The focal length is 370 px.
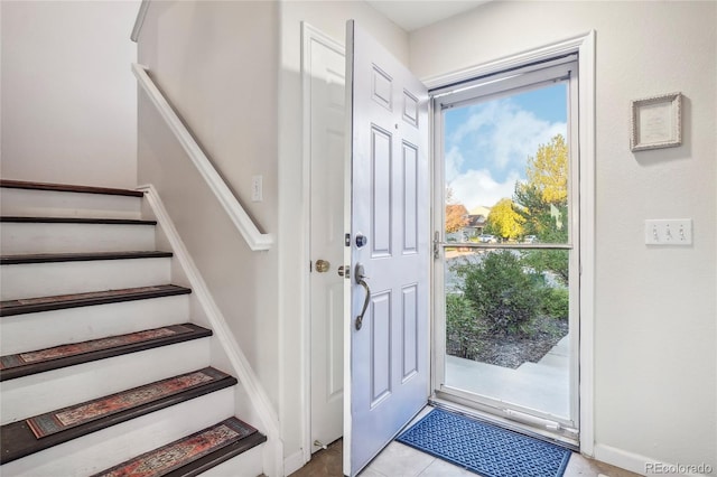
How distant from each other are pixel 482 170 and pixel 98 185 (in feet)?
9.89

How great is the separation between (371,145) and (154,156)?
164cm

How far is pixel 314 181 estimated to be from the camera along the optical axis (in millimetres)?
1767

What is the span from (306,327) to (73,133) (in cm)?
270

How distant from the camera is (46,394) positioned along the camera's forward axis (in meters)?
1.41

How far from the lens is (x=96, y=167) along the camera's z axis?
311cm

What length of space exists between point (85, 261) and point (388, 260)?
1.50 metres

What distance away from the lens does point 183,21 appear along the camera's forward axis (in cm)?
220

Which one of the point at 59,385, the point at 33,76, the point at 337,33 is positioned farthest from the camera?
the point at 33,76

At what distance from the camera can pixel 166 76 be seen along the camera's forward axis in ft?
7.79

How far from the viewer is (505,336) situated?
2.20 metres

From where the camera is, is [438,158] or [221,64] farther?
[438,158]

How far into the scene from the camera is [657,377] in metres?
1.60

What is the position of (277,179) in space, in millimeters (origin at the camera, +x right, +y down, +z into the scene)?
(-353, -256, 1626)

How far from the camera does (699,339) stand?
59.6 inches

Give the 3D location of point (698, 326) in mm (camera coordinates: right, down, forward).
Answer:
(1378, 357, 1517)

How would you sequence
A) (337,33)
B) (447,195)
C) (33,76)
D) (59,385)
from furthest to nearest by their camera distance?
(33,76), (447,195), (337,33), (59,385)

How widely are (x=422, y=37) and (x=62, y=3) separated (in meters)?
2.84

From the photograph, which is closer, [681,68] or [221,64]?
[681,68]

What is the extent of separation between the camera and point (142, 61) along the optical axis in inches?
104

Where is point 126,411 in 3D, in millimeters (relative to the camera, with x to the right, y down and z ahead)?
(-888, 661, 1430)

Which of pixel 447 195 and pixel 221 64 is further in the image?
pixel 447 195

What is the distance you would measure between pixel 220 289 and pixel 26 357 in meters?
0.77
